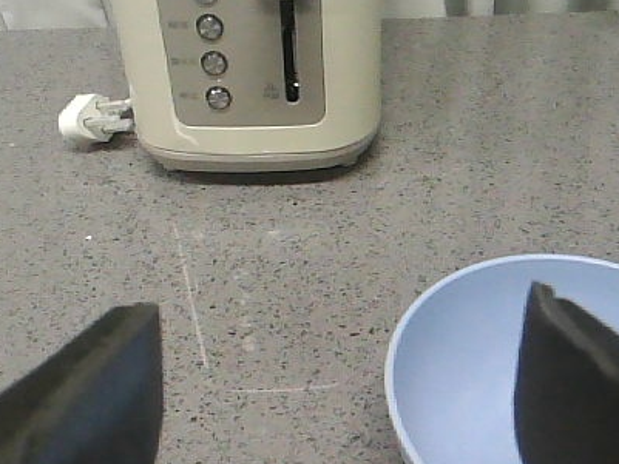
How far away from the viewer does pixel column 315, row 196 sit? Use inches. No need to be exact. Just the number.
17
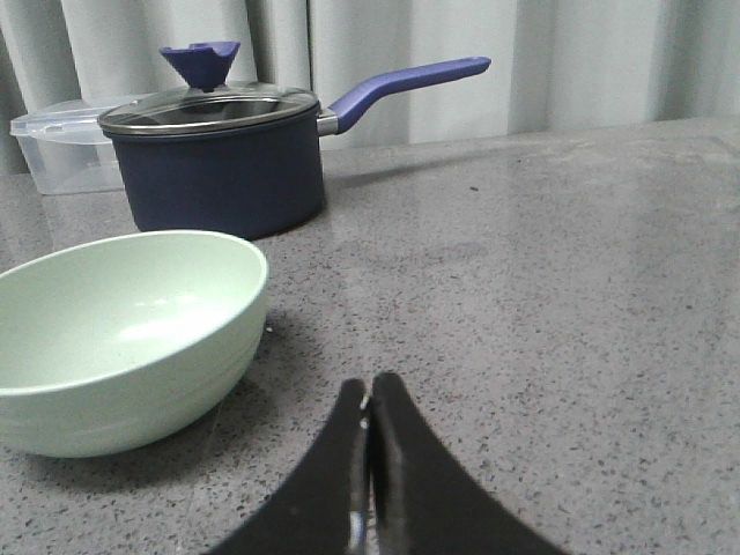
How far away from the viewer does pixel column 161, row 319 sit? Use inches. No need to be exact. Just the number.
12
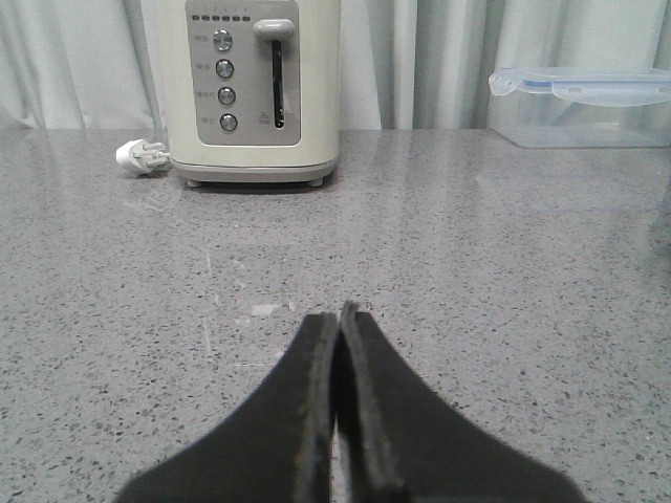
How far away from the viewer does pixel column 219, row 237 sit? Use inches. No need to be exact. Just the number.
14
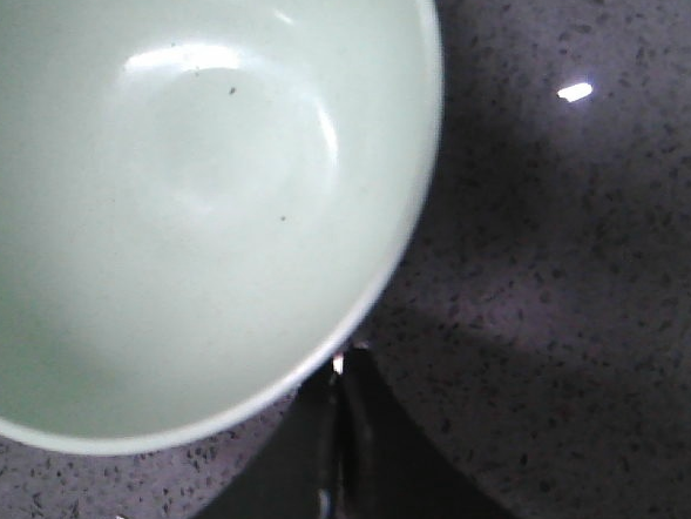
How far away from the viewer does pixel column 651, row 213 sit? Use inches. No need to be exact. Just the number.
6
